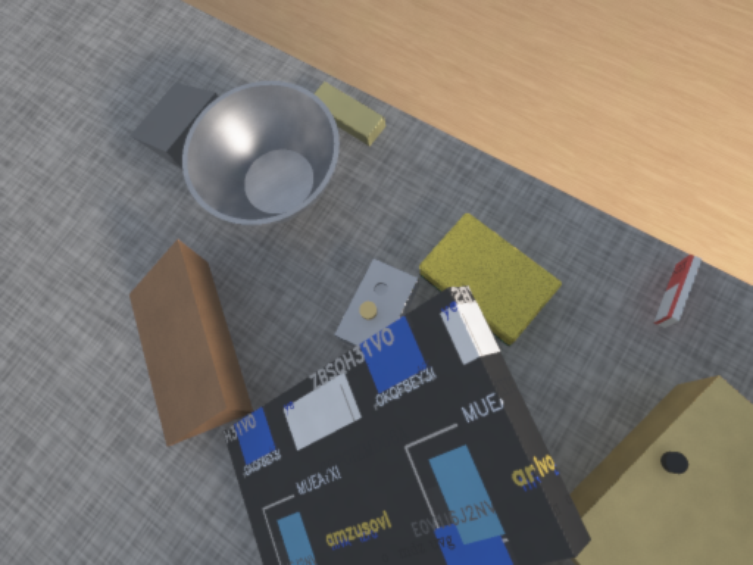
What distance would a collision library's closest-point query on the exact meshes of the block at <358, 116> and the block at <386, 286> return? roughly 0.123 m
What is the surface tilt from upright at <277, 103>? roughly 25°
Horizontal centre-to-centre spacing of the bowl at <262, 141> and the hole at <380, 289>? roughly 0.152 m
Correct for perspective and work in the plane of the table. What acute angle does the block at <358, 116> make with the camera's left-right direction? roughly 37°
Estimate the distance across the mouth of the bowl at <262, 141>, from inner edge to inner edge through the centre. roughly 0.129 m
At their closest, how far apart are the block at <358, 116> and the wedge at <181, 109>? roughly 0.084 m
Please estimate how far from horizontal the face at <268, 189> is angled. roughly 0°
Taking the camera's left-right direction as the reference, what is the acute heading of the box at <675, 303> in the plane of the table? roughly 63°
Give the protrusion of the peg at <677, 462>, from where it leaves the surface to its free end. roughly 0.009 m
